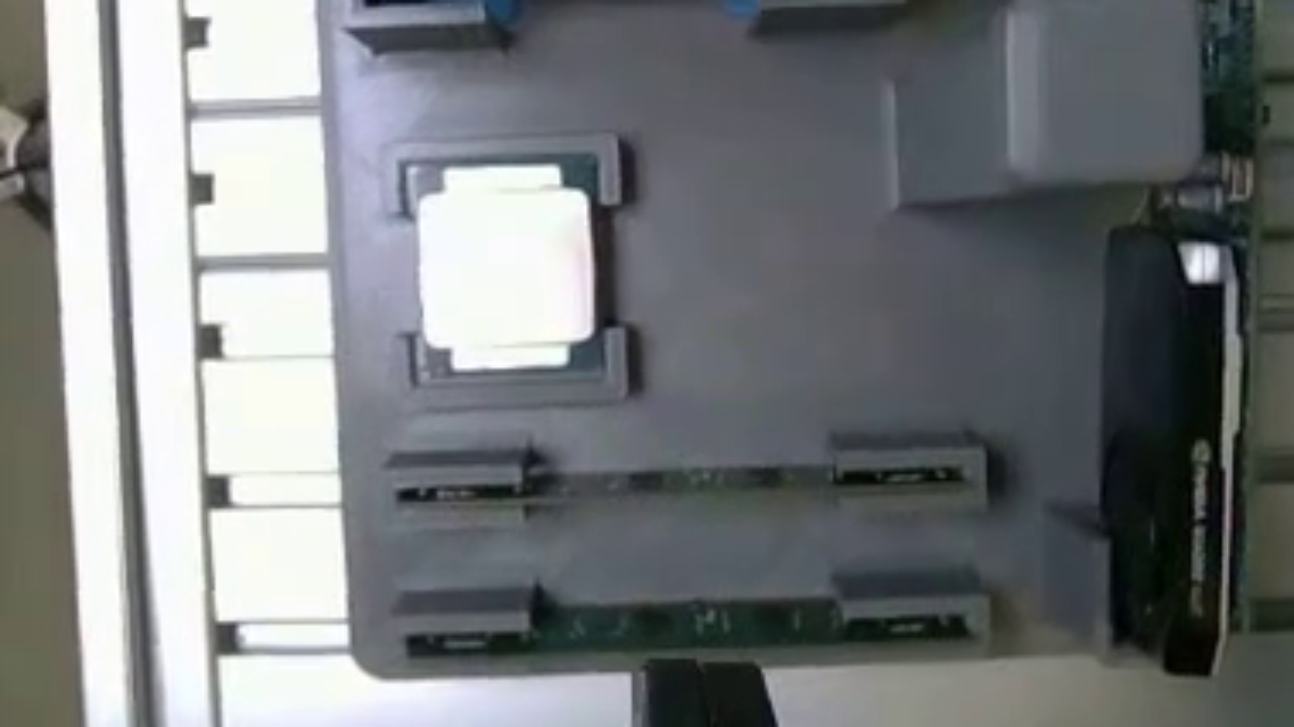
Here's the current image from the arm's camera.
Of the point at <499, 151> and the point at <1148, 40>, the point at <1148, 40> is higher.
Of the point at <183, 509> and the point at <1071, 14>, the point at <1071, 14> is higher.
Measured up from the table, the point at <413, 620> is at 3 cm.
